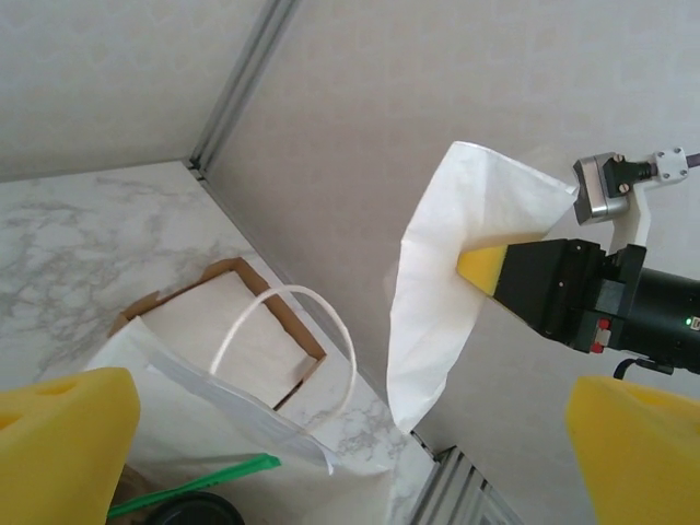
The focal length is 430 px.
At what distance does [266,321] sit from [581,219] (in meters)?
0.47

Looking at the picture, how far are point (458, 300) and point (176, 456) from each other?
0.28 meters

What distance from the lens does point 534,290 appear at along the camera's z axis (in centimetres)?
26.9

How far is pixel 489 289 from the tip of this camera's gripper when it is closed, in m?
0.20

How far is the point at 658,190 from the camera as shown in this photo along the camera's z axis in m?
0.50

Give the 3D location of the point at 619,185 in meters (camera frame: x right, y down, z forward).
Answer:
(0.171, -0.047, 0.267)

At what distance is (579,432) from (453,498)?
0.69 metres

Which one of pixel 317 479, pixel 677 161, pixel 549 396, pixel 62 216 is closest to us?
pixel 677 161

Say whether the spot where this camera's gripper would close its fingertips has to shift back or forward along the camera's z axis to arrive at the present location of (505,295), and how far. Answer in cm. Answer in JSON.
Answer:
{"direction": "forward", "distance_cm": 18.0}

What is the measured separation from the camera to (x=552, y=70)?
0.52 metres

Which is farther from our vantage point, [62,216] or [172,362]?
[62,216]

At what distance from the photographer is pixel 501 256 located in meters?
0.28

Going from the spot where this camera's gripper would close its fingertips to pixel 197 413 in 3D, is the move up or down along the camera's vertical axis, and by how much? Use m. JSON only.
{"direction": "down", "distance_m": 0.087}

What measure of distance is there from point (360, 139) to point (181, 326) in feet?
1.28

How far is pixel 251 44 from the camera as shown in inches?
27.83

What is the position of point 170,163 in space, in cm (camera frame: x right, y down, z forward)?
(-32.5, -17.7, 77.7)

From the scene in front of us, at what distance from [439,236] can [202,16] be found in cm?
53.3

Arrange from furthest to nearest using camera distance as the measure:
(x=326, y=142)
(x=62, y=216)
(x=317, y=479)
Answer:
(x=326, y=142) → (x=62, y=216) → (x=317, y=479)

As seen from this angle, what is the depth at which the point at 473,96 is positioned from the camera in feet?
1.91

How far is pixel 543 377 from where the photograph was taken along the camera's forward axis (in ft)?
2.10

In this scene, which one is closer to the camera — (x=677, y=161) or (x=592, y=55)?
(x=677, y=161)

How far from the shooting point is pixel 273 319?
655 mm

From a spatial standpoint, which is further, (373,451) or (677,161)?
(373,451)

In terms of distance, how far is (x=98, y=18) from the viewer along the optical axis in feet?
1.65

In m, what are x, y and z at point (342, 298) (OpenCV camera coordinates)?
(-0.010, 0.069, 0.792)

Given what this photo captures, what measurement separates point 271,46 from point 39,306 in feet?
1.70

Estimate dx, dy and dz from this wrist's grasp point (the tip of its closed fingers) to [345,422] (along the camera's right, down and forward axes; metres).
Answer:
(-0.006, 0.215, 0.551)
